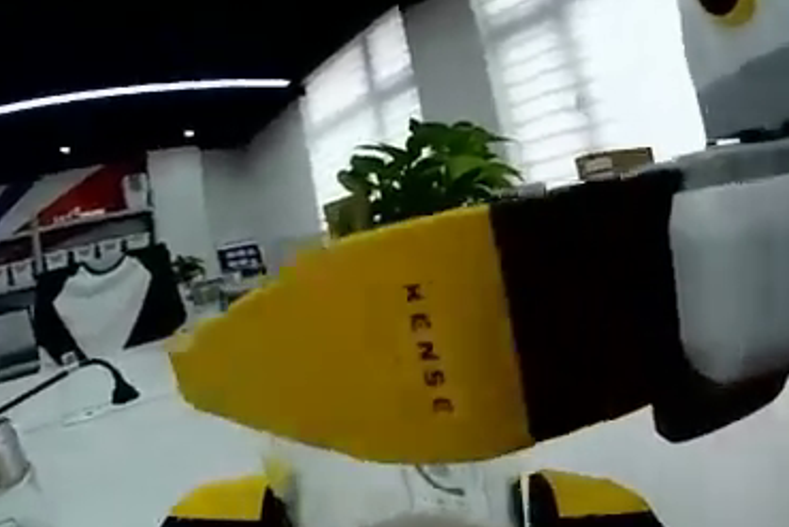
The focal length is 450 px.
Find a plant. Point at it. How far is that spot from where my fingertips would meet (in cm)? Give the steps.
Where the fingertips would meet: at (403, 453), depth ≈ 12.4 cm
Plant: at (448, 167), depth ≈ 83.5 cm
Ahead = object depth - fingertip depth = 83.5 - 12.4 = 71.1 cm
Right of the fingertips ≈ 7.2 cm
Down from the fingertips ≈ -26.6 cm
Straight-line distance = √(ahead² + right² + down²) = √(71.1² + 7.2² + (-26.6)²) = 76.3 cm
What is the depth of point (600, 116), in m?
2.184
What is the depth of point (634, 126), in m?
2.055
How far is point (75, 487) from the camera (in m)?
0.236
